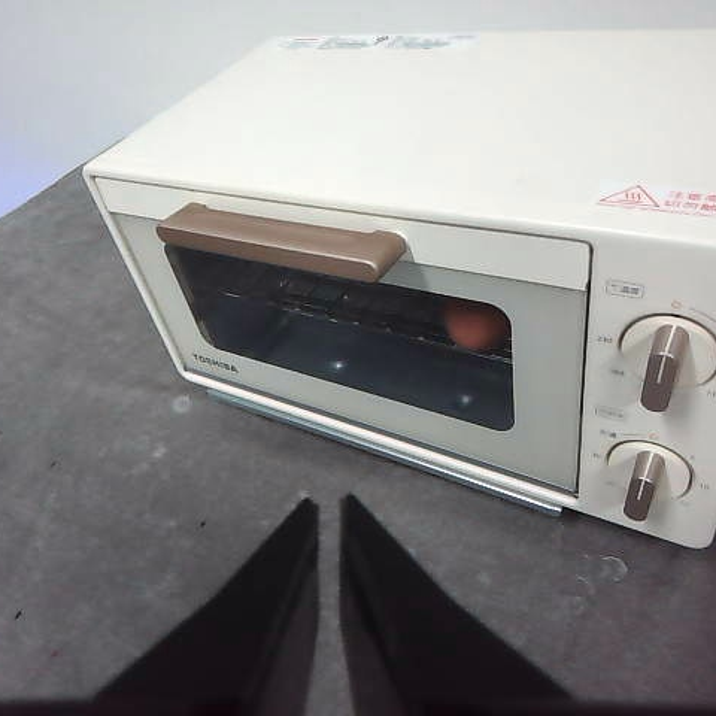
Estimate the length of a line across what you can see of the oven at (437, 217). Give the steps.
True span ≈ 28.2 cm
Endpoints: (437, 36), (437, 473)
Apparent span = 473 − 36 = 437 px
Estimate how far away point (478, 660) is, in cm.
7.1
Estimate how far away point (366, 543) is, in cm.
10.0
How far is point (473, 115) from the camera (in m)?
0.35
